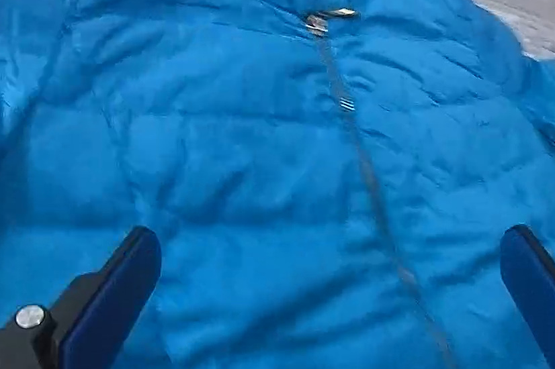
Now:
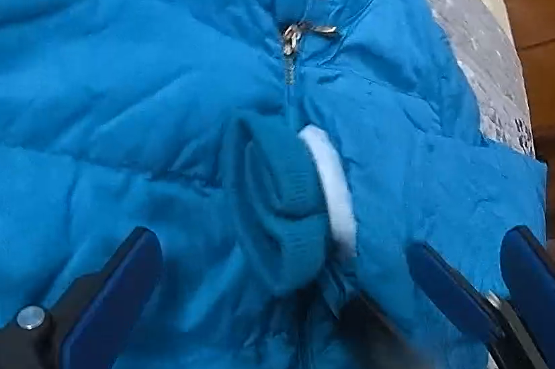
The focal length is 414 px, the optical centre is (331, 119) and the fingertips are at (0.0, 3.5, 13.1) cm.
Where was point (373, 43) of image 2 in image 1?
[389, 12]
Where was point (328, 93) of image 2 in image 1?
[359, 53]
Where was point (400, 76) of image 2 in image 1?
[424, 28]
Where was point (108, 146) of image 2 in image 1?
[199, 105]
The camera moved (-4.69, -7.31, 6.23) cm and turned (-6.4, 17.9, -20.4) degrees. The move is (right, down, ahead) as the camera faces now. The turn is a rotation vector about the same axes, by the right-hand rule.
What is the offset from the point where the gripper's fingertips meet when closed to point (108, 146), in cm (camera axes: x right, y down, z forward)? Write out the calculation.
Match in image 1: (199, 105)
Lens distortion: large, but it has little effect on this depth
Without the rotation = (199, 105) rotated by (6.4, -17.9, 20.4) degrees = (60, -27)
Shift in y = -27 - 146 = -173 px
Pixels from centre = -27 - 119 = -146 px
Depth = (focal length * move down - pixels from centre * move ahead) / shift = (414 * (-7.31) - (-146) * 6.23) / (-173) = (-3026.34 - (-909.58)) / (-173) = -2116.76 / (-173) = 12.2 cm
Right of the camera ~ -7.3 cm
Down from the camera ~ 0.9 cm
From the fingertips = (right, down, depth) - fingertips = (-7.3, 0.9, 12.2) - (0.0, 3.5, 13.1) = (-7.3, -2.6, -0.9) cm
Between the fingers? no
